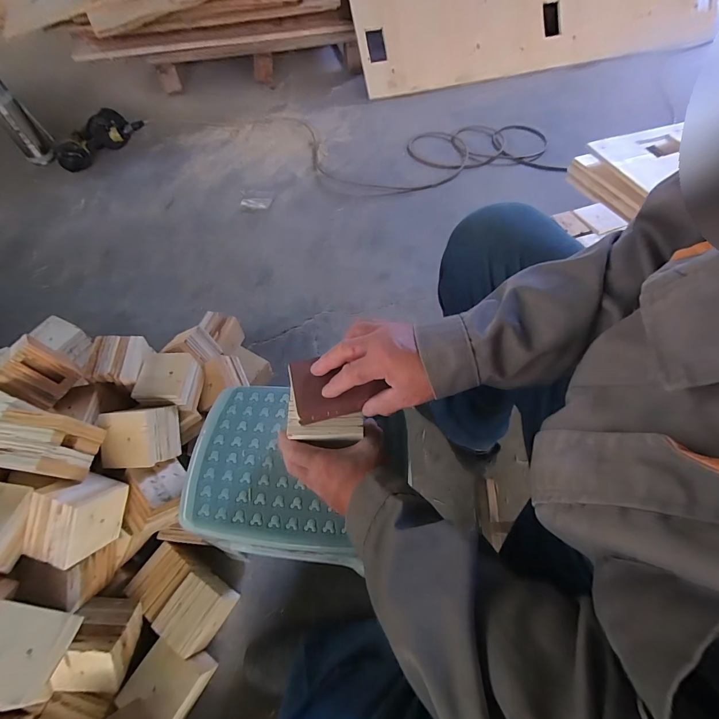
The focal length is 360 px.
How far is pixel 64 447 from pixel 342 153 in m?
1.394

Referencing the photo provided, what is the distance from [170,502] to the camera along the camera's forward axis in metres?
0.597

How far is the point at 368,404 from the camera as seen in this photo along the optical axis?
39.9 centimetres

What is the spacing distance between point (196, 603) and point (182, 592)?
33mm

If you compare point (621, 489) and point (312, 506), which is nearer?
point (621, 489)

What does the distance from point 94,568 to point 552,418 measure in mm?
716

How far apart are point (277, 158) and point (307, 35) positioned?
78.8 cm

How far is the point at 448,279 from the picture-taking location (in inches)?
21.74

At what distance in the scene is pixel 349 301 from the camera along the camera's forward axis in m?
1.043

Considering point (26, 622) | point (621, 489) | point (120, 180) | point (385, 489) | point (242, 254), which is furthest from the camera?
point (120, 180)

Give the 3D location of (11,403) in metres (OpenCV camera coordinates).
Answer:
(-0.520, 0.066, 0.534)

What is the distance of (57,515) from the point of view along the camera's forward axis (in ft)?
1.680

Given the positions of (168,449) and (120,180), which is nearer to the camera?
(168,449)

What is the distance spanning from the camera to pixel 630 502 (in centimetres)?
17.9

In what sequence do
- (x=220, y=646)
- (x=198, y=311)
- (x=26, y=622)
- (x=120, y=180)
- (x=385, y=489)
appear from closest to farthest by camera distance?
(x=385, y=489) → (x=26, y=622) → (x=220, y=646) → (x=198, y=311) → (x=120, y=180)

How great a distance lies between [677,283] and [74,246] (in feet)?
5.097

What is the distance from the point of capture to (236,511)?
0.473 m

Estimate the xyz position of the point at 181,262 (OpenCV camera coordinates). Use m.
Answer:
(-0.589, -0.319, 1.179)

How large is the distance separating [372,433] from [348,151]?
54.68 inches

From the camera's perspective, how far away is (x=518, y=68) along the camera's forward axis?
5.769 ft

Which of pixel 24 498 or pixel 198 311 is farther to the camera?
pixel 198 311

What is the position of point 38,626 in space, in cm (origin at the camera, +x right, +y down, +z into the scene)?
(-42.7, 35.6, 47.5)

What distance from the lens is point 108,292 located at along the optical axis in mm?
1096
